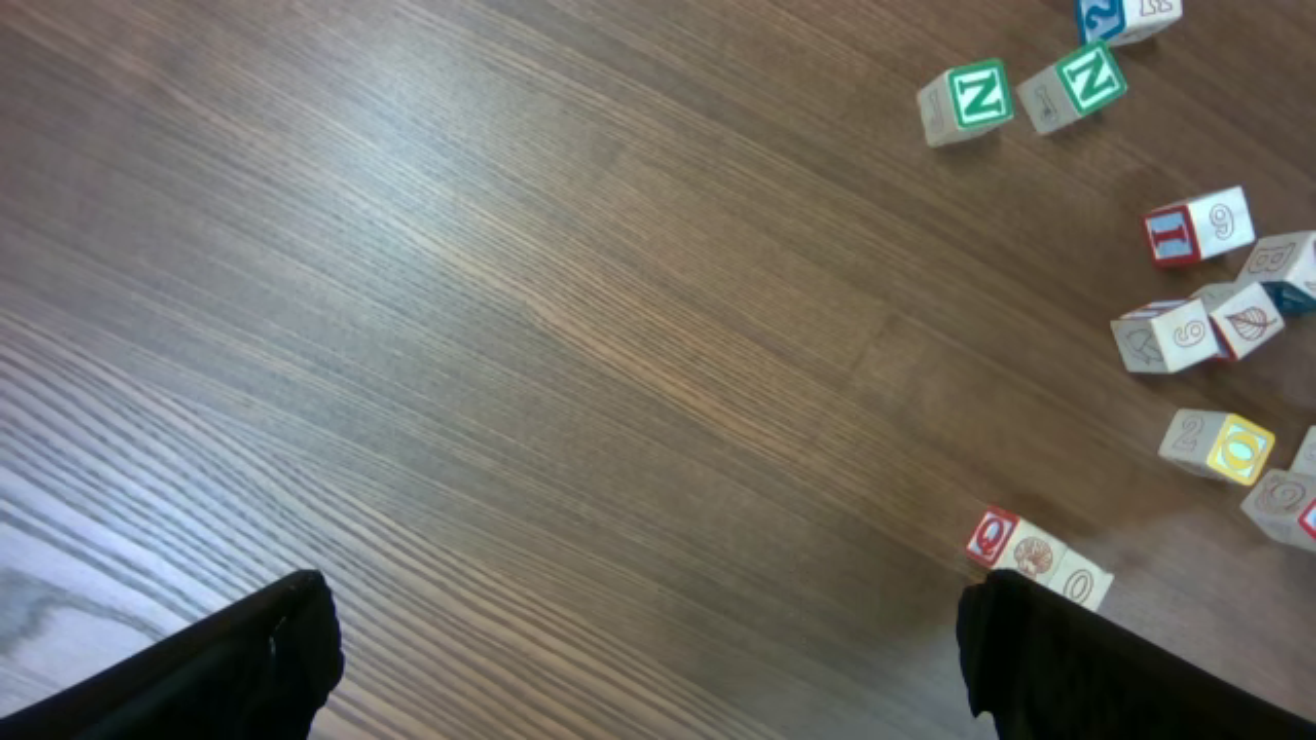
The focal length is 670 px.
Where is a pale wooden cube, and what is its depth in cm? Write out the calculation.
Pixel: (1166, 342)
Endpoints: (1153, 302), (1177, 370)
Size in pixels = sqrt((1177 - 1153)**2 + (370 - 302)**2) = 72 px
True size ~ 3.6 cm
Distance from the camera = focal length * true size / size in pixels = 670 * 3.6 / 72 = 33.5 cm
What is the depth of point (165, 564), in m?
0.325
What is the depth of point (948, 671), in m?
0.360
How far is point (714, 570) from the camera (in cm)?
34.8
